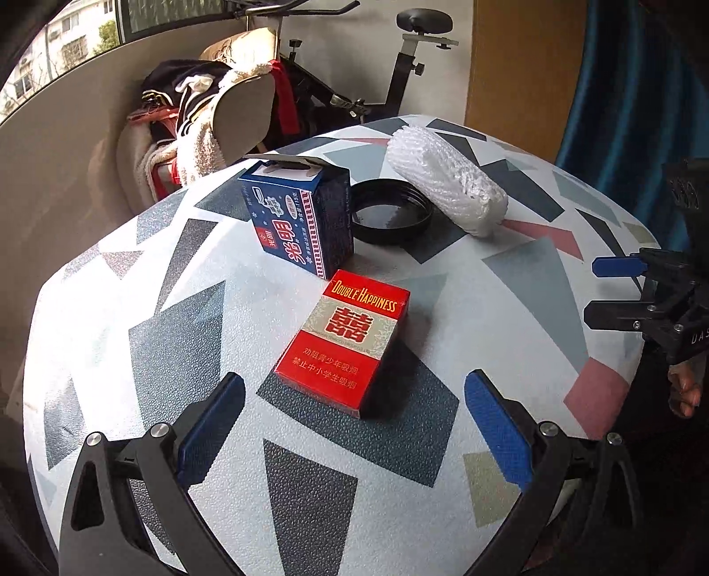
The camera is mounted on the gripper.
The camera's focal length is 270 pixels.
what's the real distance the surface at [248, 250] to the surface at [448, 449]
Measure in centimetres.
24.1 cm.
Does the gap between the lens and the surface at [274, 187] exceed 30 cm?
No.
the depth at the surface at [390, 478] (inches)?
5.1 in.
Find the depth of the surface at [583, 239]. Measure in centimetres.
24.3 cm.
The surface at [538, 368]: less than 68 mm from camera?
No.
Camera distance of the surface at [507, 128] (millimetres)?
534 mm.
